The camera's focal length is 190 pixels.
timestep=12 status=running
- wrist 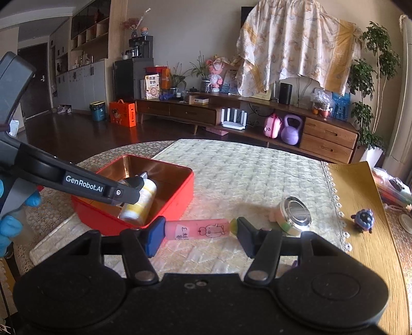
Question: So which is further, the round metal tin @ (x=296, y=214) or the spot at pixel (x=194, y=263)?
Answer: The round metal tin @ (x=296, y=214)

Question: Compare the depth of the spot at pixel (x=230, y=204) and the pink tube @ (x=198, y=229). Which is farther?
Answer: The spot at pixel (x=230, y=204)

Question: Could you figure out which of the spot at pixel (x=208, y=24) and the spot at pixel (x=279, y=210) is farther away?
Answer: The spot at pixel (x=208, y=24)

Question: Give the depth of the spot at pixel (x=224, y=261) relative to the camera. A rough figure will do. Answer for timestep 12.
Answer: 274 mm

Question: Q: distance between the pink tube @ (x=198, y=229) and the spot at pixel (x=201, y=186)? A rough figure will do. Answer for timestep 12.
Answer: 309 mm

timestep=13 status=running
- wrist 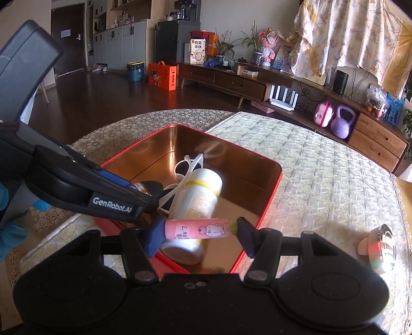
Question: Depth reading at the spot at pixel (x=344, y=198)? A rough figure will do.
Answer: 285 mm

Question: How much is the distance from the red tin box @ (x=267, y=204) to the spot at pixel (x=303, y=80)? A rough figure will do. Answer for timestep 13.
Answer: 1664 mm

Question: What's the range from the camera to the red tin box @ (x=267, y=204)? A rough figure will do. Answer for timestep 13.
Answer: 182 mm

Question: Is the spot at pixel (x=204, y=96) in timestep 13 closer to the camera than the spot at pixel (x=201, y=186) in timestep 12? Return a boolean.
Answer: False

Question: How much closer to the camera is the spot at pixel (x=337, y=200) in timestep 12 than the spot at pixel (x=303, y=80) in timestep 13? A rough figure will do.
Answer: 947 mm

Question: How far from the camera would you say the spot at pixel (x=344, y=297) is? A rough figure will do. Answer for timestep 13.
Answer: 37 mm

